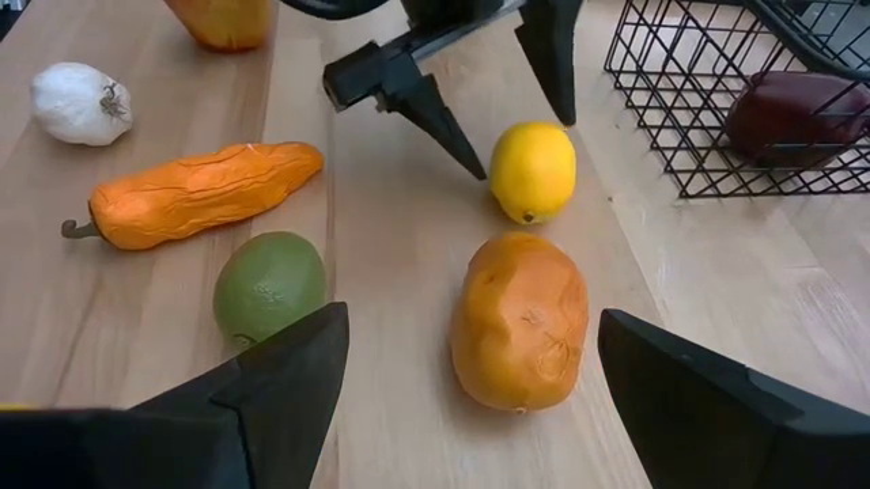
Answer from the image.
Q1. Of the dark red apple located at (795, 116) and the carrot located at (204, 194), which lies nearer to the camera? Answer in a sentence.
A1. In the depth comparison of the dark red apple located at (795, 116) and the carrot located at (204, 194), the closer one is the carrot.

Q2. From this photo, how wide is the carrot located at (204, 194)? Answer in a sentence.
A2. Measured across, the carrot located at (204, 194) comes to 4.0 cm.

